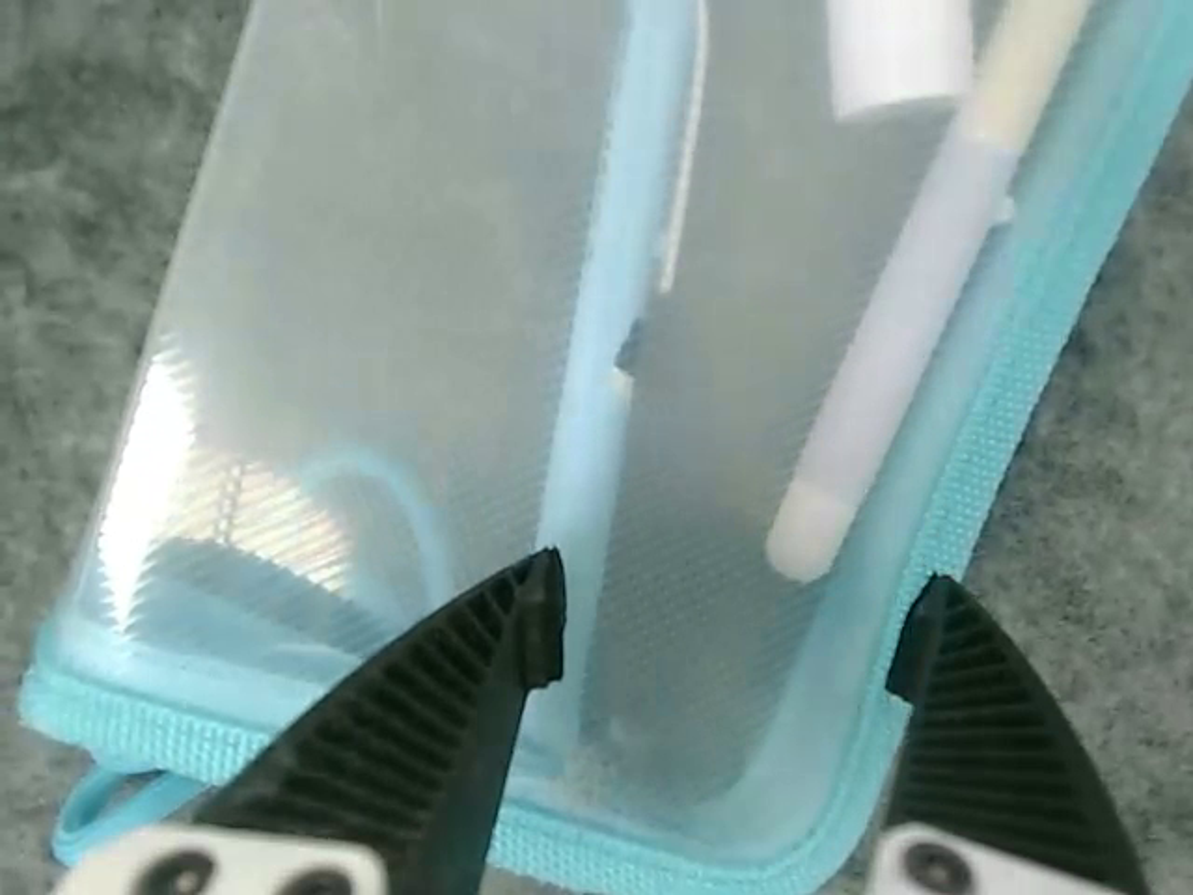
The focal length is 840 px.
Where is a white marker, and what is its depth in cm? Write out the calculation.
Position in the image: (972, 172)
Edge pixels: (887, 265), (959, 297)
Span in pixels = √((959 − 887)² + (297 − 265)²) = 79 px
Physical span ≈ 1.3 cm
Depth = focal length × physical span ÷ span in pixels = 840 × 1.3 ÷ 79 = 13.8 cm
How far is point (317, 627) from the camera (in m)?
0.14
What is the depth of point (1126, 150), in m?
0.14
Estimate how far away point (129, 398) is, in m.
0.14
